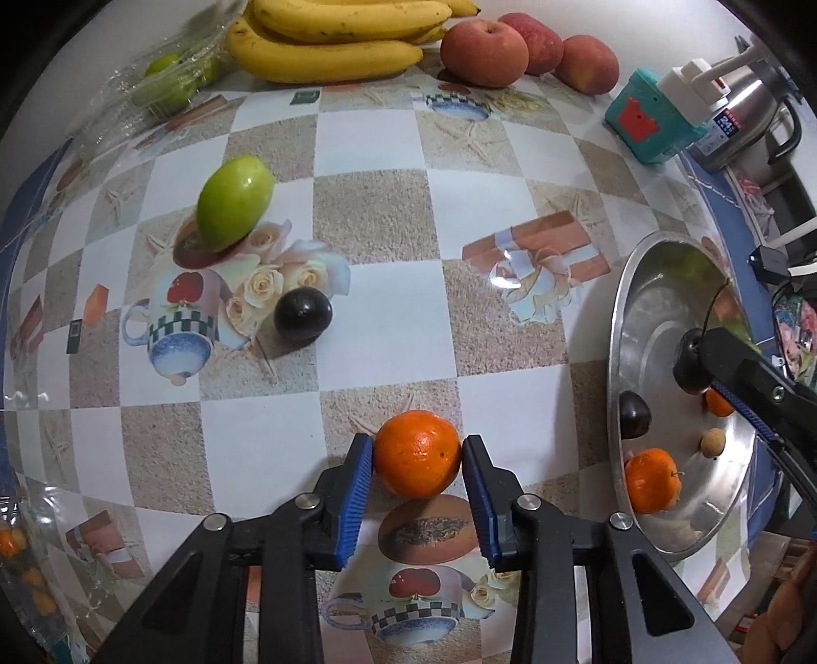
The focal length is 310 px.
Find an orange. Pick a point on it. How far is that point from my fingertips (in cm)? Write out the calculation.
Where the fingertips would meet: at (412, 441), depth: about 13.1 cm
Orange: at (418, 450), depth: about 11.4 cm
Ahead = object depth - fingertip depth = 11.4 - 13.1 = -1.7 cm
Right of the fingertips: about 0.2 cm
Down from the fingertips: about -0.1 cm
Straight-line distance = sqrt(ahead^2 + right^2 + down^2) = sqrt((-1.7)^2 + 0.2^2 + (-0.1)^2) = 1.7 cm
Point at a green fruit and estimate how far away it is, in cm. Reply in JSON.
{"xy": [234, 199], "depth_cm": 11.9}
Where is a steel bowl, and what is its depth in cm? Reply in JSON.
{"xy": [670, 282], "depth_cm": 17.9}
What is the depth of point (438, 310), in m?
0.156
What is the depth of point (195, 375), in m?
0.136
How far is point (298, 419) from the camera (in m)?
0.141
